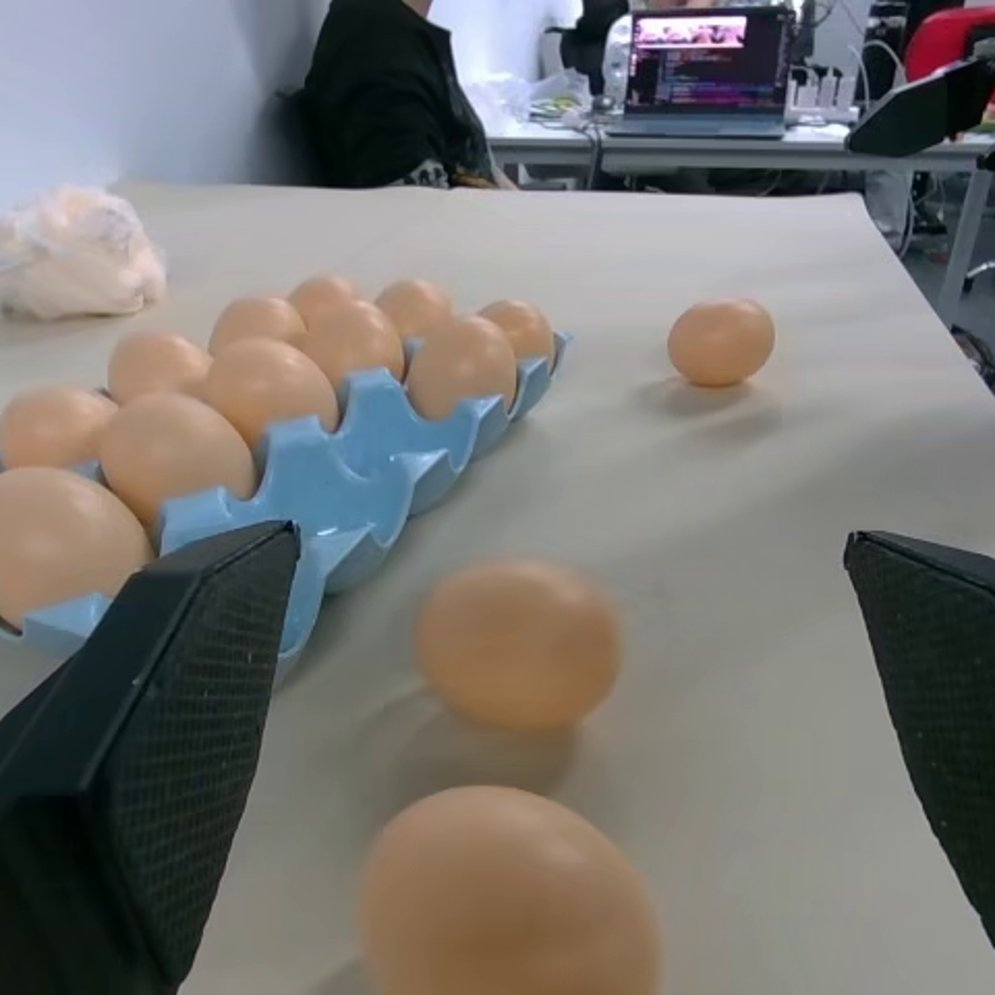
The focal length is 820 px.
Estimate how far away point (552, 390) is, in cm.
38.0
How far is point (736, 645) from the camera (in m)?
0.218
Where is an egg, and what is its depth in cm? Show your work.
Position in the image: (496, 892)
Opposite edges: (361, 890), (645, 890)
Size in pixels = 645 - 361 = 284 px
Real size: about 4.6 cm
Depth = focal length * real size / size in pixels = 820 * 4.6 / 284 = 13.3 cm
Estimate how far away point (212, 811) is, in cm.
7.6
